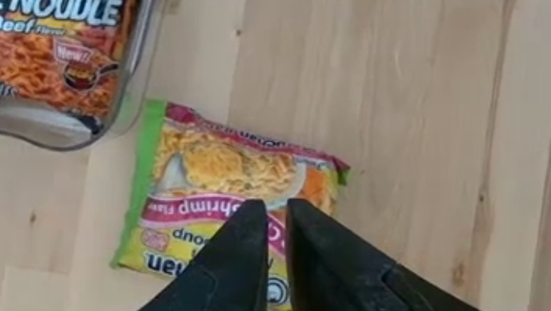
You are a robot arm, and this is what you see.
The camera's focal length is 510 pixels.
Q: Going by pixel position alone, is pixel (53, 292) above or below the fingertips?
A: below
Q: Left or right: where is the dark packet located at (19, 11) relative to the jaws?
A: left
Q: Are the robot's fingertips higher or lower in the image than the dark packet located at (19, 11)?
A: lower
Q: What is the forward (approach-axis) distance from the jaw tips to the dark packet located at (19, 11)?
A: approximately 21.3 centimetres
